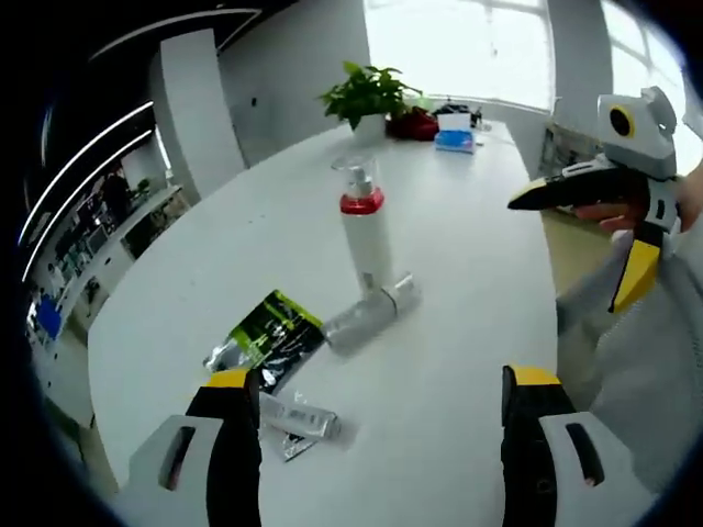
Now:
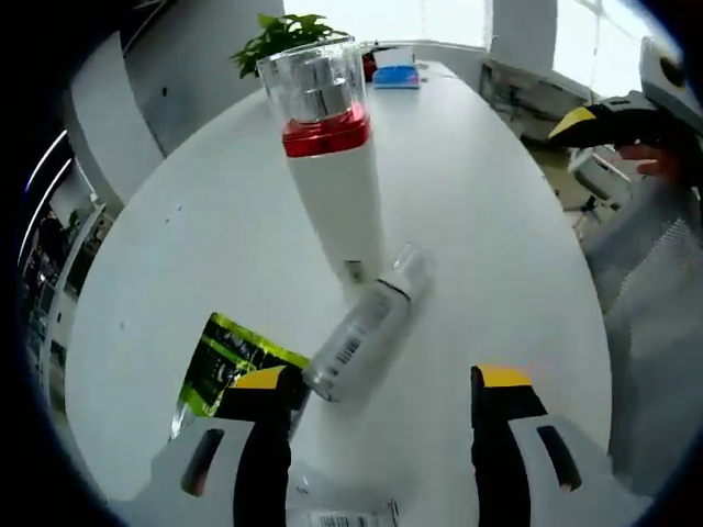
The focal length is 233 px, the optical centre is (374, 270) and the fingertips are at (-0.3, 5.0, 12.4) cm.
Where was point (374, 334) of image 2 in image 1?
[368, 317]
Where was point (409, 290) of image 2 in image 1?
[397, 300]
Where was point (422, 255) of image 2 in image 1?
[413, 281]
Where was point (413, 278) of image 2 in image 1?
[402, 294]
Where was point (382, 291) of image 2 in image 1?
[381, 295]
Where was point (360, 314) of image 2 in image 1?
[366, 305]
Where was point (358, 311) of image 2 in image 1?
[365, 303]
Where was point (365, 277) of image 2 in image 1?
[374, 285]
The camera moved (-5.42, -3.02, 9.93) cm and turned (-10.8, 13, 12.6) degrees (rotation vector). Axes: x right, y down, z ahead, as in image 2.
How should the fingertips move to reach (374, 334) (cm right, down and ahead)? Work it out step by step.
Match in image 1: (368, 317)
Lens distortion: small
With the camera's turn undone = (368, 317) rotated by (10.8, -13, -12.6) degrees = (321, 279)
Parallax in y = 279 − 334 = -55 px
Pixels from centre = 279 − 270 = 9 px
Depth = (focal length × move down − pixels from centre × move ahead) ÷ parallax = (233 × (-3.02) − 9 × 9.93) ÷ (-55) = (-703.66 − 89.37) ÷ (-55) = -793.03 ÷ (-55) = 14.4 cm
Right of the camera = (x − centre x) × depth ÷ focal length = (374 − 374) × 14.4 ÷ 233 = 0.0 cm
Down from the camera = (y − centre y) × depth ÷ focal length = (334 − 270) × 14.4 ÷ 233 = 4.0 cm
Offset = (right, down, depth) − fingertips = (0.0, 4.0, 14.4) − (-0.3, 5.0, 12.4) = (0.3, -1.0, 2.0) cm
Between the fingers? no
